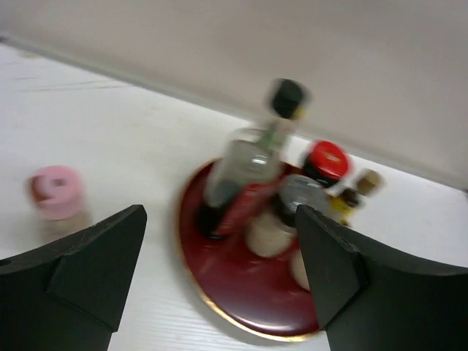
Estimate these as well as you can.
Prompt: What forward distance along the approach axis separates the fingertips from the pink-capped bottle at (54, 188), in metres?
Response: 0.087 metres

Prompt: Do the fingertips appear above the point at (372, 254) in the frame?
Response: yes

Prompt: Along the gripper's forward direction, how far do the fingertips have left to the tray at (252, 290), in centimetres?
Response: 4.7 centimetres

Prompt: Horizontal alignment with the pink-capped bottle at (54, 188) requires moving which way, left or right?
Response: left

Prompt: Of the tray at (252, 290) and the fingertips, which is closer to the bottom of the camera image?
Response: the tray at (252, 290)

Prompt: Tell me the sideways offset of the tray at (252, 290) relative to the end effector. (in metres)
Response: right: 0.037 metres

